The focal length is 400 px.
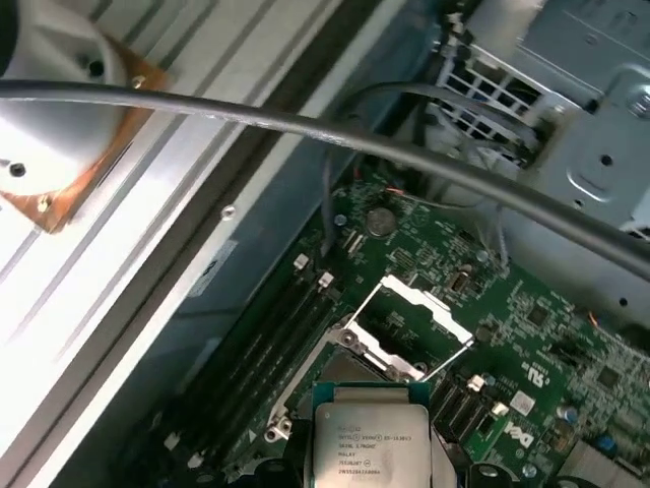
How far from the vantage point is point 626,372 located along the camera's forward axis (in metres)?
0.261

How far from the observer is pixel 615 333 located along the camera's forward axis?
10.44 inches

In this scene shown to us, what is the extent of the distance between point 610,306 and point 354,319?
182mm

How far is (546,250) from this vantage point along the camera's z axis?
0.289 metres

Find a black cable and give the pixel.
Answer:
(335, 133)

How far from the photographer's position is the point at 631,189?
19.5 cm

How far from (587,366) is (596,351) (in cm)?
1.2

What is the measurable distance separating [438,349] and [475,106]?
156mm

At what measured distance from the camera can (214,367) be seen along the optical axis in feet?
0.909

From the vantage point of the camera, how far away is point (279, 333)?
0.276 m

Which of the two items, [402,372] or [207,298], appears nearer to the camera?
[207,298]

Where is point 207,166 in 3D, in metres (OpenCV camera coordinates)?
(-0.093, -0.066, 0.317)

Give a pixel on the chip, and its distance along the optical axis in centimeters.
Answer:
(369, 443), 13.5 centimeters

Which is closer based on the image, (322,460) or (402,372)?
(322,460)

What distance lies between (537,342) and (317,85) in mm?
227

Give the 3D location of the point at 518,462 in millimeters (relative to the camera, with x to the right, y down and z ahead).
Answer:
(125, 138, 258)

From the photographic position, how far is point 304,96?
0.139 meters

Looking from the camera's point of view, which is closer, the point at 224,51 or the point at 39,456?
the point at 39,456

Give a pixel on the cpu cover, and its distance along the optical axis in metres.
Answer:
[412,317], 0.274 metres

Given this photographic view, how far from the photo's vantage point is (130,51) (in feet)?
1.065
